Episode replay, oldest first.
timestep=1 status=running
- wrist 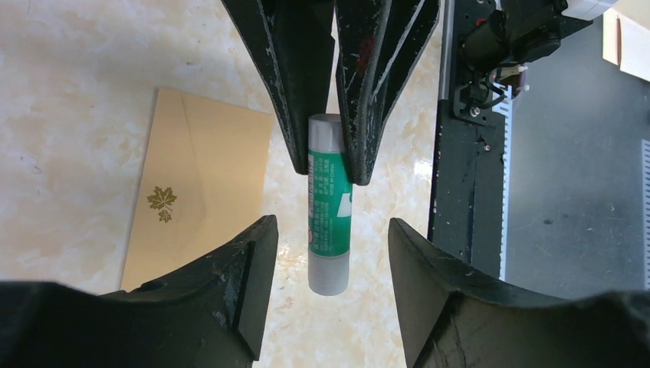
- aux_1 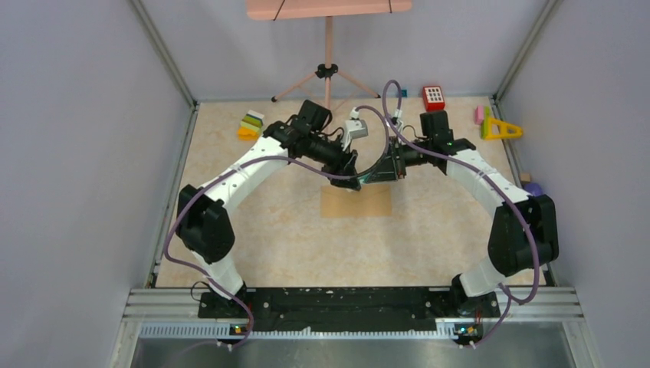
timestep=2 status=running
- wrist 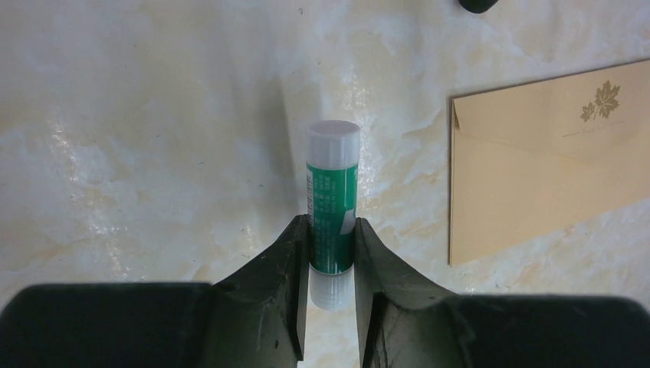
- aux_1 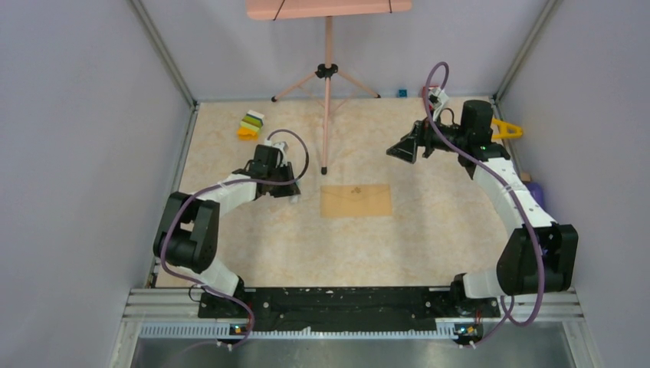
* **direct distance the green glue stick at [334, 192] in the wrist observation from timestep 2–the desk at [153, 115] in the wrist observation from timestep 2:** 82 mm
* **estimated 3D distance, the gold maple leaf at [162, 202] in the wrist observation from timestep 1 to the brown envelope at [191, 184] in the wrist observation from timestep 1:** 30 mm
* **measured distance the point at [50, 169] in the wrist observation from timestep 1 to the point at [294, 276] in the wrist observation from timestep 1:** 233 mm
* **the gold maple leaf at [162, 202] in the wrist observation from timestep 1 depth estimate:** 300 mm
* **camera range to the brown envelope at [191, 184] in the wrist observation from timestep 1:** 312 mm
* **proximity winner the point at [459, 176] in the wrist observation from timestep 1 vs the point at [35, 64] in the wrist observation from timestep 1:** the point at [35, 64] in the wrist observation from timestep 1
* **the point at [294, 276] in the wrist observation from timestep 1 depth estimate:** 343 mm
